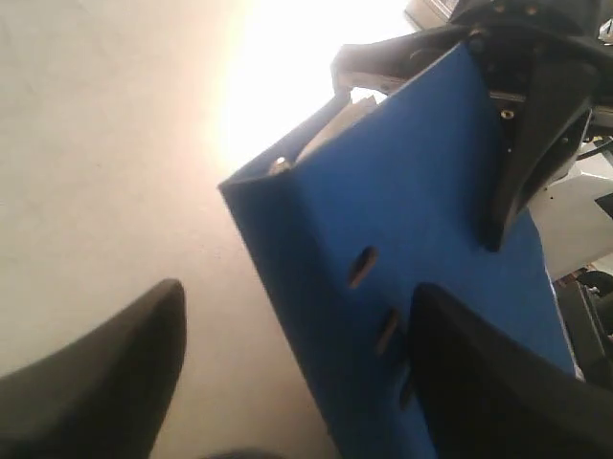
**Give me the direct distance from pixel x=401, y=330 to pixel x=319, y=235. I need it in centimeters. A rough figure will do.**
Approximately 4 centimeters.

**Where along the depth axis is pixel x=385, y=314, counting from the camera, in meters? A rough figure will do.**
Roughly 0.12 meters.

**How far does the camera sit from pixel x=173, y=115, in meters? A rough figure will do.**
The camera is 0.28 meters from pixel x=173, y=115.

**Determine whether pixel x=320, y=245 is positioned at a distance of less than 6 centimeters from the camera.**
No

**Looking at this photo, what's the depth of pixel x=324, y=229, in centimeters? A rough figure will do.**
Estimated at 10 centimeters.

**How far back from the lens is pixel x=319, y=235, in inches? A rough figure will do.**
Roughly 4 inches.

